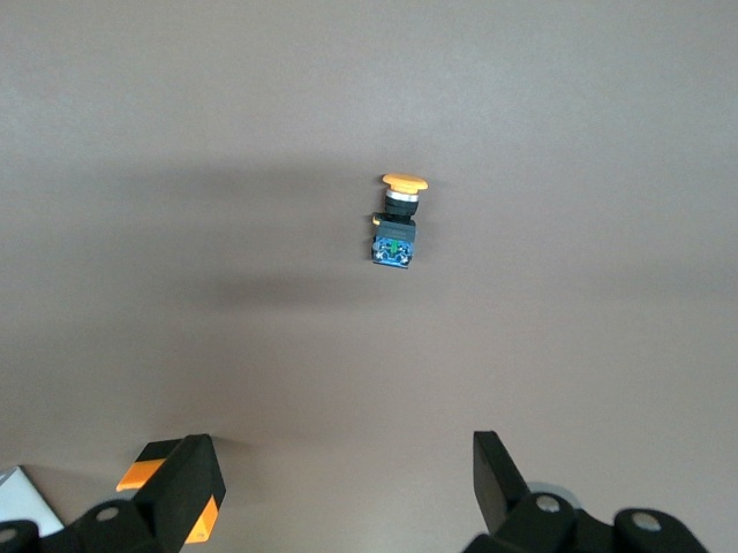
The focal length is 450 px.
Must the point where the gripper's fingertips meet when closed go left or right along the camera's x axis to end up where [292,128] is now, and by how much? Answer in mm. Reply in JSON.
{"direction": "left", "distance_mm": 58}

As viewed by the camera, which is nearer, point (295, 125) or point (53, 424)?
point (295, 125)

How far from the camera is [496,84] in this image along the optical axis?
14.91 inches

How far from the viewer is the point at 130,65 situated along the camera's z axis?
1.208 feet

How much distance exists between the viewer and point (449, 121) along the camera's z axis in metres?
0.387

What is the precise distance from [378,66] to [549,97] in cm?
14.9

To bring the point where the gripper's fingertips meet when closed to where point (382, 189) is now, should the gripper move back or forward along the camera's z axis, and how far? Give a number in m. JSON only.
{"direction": "forward", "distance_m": 0.240}

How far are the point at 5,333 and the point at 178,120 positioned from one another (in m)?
0.278

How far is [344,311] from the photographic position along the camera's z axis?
437 millimetres

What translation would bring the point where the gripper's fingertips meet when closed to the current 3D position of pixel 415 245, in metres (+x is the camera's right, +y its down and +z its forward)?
(0.052, -0.090, 0.256)

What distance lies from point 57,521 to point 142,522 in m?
0.532

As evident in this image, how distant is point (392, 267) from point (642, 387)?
0.300 metres

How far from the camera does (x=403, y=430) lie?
0.479 metres

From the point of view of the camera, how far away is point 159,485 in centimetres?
11.6

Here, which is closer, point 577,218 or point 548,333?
point 577,218

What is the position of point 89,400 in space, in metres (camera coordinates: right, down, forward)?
(-0.294, 0.127, 0.460)

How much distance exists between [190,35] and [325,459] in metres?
0.429

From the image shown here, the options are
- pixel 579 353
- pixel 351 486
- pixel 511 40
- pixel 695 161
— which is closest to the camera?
pixel 511 40

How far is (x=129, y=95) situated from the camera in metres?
0.375

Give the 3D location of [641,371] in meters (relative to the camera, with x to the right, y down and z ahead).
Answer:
(0.283, 0.098, 0.464)

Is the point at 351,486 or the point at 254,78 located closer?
the point at 254,78

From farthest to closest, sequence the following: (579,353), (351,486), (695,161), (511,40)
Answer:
(351,486)
(579,353)
(695,161)
(511,40)

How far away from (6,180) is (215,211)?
0.185 metres

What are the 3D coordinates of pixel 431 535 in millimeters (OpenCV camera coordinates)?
(71, 304, 524)

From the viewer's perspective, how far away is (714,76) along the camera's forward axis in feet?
1.245

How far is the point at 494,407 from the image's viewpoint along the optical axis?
1.551ft

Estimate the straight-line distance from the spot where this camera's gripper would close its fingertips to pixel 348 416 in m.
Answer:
0.321
